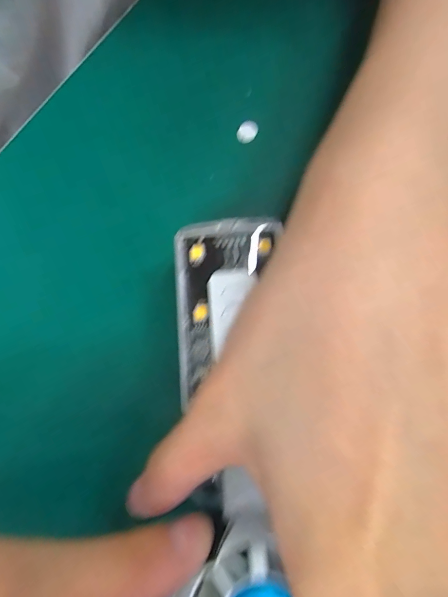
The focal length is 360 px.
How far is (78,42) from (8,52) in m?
0.049

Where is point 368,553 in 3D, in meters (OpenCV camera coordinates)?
(0.028, 0.050, 0.069)

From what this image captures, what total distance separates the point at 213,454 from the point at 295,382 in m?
0.037

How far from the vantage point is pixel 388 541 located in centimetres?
6.9

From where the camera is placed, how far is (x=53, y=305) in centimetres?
21.7

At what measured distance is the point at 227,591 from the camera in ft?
0.328

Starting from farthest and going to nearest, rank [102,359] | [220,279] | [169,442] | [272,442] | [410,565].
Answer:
[102,359], [220,279], [169,442], [272,442], [410,565]

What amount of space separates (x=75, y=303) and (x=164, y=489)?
14.0 centimetres

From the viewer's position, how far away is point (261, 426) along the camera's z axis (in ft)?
0.298

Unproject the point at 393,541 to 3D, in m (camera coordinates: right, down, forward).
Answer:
(0.033, 0.047, 0.069)

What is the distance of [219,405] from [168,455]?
0.088 feet

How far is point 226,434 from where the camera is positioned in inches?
3.94

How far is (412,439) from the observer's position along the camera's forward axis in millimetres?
74

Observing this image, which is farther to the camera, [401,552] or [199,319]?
[199,319]

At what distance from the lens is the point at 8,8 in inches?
6.76

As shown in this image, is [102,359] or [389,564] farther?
[102,359]

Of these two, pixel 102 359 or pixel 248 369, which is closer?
pixel 248 369

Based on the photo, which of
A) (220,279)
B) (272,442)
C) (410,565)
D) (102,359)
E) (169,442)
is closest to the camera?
(410,565)

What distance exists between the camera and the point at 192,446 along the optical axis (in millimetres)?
107

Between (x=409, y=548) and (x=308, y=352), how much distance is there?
4.2 cm

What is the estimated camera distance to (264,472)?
9.0 centimetres

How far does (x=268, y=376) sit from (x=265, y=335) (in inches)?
0.41

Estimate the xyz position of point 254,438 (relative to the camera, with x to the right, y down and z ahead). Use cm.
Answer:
(0.8, 3.6, 9.3)
